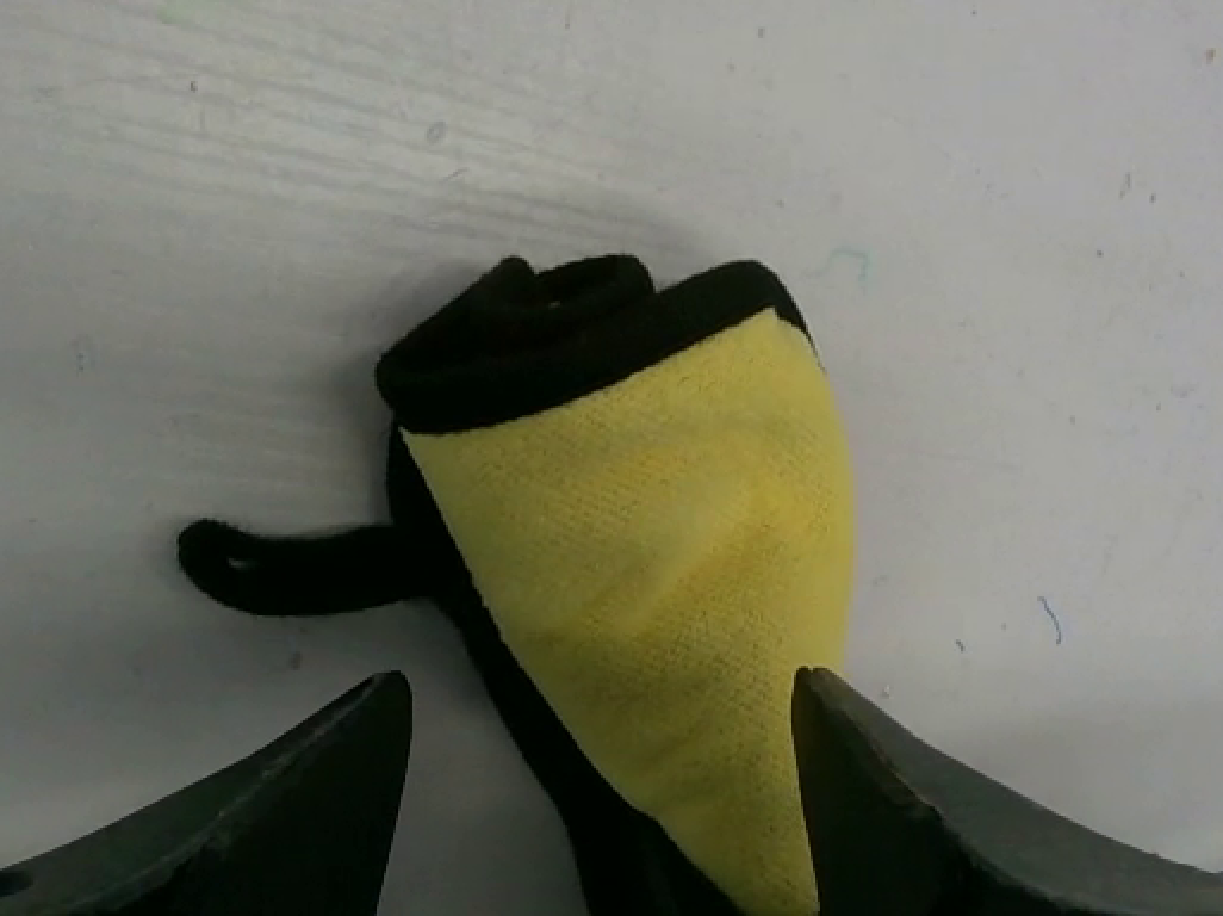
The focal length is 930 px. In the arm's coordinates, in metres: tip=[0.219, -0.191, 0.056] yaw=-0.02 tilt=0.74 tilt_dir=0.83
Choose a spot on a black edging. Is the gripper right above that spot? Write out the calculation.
Black edging: pixel (439, 387)
Going straight down, the gripper lands at: (556, 642)
Gap right in the image ≈ -0.016 m
Gap up in the image ≈ 0.045 m
Image right, in the arm's axes = (cos(yaw), sin(yaw)) = (cos(-0.02), sin(-0.02)) = (1.000, -0.020)
Image up, in the arm's axes = (-sin(yaw), cos(yaw)) = (0.020, 1.000)
Move = gap right × image right + gap up × image up = -0.016 × (1.000, -0.020) + 0.045 × (0.020, 1.000) = (-0.015, 0.045) m
New position = tip + move = (0.219, -0.191) + (-0.015, 0.045) = (0.204, -0.146) m
Length of the move = √((-0.015)² + 0.045²) = 0.047 m
Lined up (within 0.02 m)? 0.047 ≥ 0.02, so no
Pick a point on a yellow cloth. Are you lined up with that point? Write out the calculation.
Yellow cloth: pixel (652, 530)
Going straight down, the gripper lands at: (556, 642)
Gap right in the image ≈ 0.015 m
Gap up in the image ≈ 0.020 m
Image right, in the arm's axes = (cos(yaw), sin(yaw)) = (cos(-0.02), sin(-0.02)) = (1.000, -0.020)
Image up, in the arm's axes = (-sin(yaw), cos(yaw)) = (0.020, 1.000)
Move = gap right × image right + gap up × image up = 0.015 × (1.000, -0.020) + 0.020 × (0.020, 1.000) = (0.015, 0.020) m
New position = tip + move = (0.219, -0.191) + (0.015, 0.020) = (0.234, -0.171) m
Length of the move = √(0.015² + 0.020²) = 0.025 m
Lined up (within 0.02 m)? 0.025 ≥ 0.02, so no
